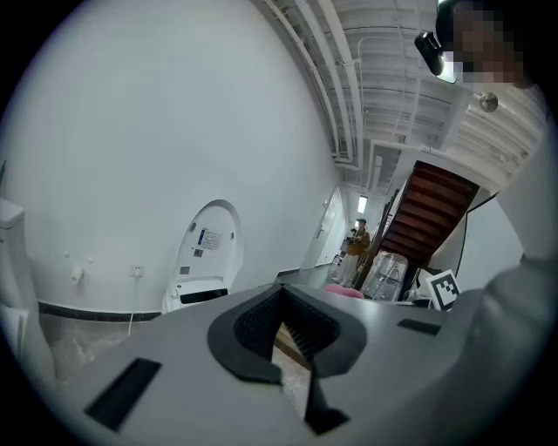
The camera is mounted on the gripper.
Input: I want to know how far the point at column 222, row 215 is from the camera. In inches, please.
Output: 28.3 inches, roughly.
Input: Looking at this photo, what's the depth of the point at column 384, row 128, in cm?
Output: Looks like 134.7 centimeters.
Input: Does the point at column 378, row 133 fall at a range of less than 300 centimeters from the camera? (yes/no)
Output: Yes
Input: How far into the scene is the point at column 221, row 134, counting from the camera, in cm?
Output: Around 67.4 centimeters.
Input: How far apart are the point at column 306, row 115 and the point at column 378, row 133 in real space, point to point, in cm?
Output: Straight line: 120.5 centimeters.
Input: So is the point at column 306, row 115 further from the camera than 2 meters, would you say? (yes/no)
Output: No
